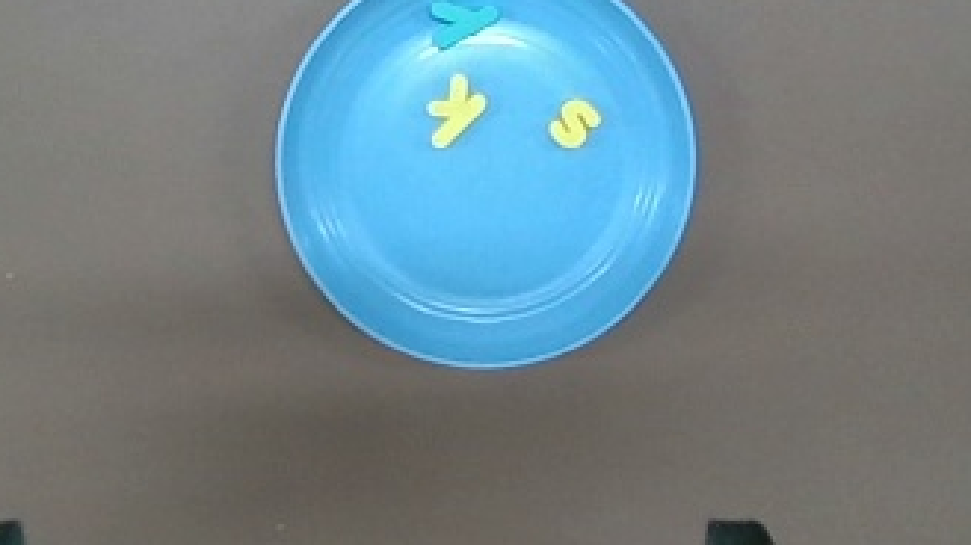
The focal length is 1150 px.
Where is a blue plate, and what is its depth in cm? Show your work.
Pixel: (495, 235)
Opposite edges: (276, 159), (694, 159)
Span in the image = 694 - 276 = 418 px
Physical span ~ 19.8 cm
Depth = focal length * physical span / span in the image = 1150 * 19.8 / 418 = 54.5 cm
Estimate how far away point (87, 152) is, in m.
0.559
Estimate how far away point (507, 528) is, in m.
0.582
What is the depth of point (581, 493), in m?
0.582
